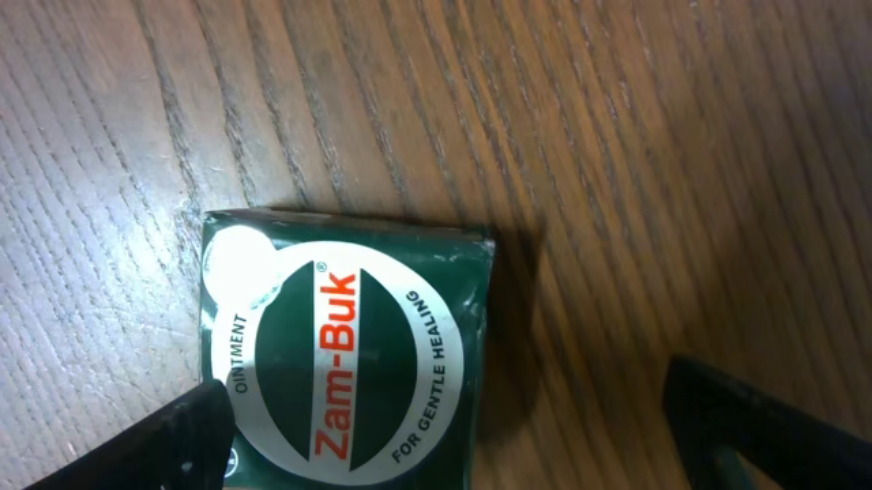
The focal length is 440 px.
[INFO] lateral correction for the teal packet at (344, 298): Left by 18 millimetres
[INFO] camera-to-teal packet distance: 91 millimetres
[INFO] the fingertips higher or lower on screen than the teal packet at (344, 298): Lower
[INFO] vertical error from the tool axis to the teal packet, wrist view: Up by 23 millimetres
